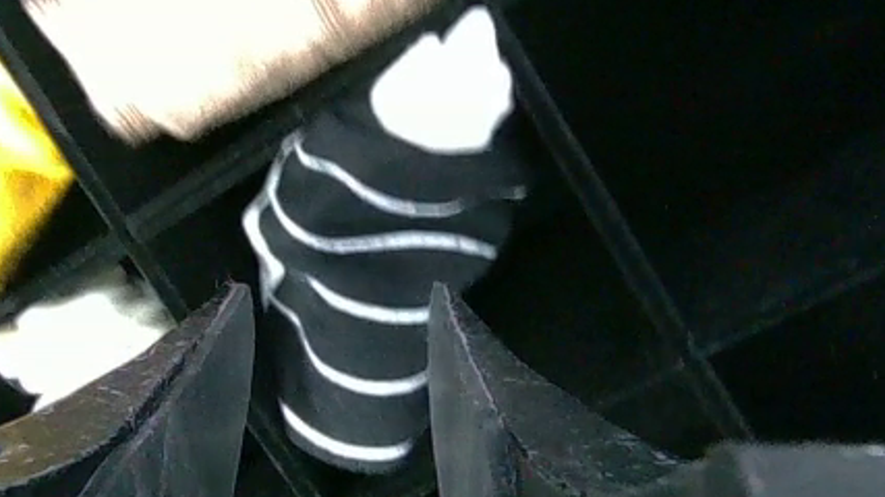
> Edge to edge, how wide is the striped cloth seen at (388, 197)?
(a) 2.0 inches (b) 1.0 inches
(a) 2.0 inches
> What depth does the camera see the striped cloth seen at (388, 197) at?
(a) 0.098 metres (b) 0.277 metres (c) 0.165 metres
(c) 0.165 metres
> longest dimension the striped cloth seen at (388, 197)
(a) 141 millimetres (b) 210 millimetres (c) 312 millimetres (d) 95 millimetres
(d) 95 millimetres
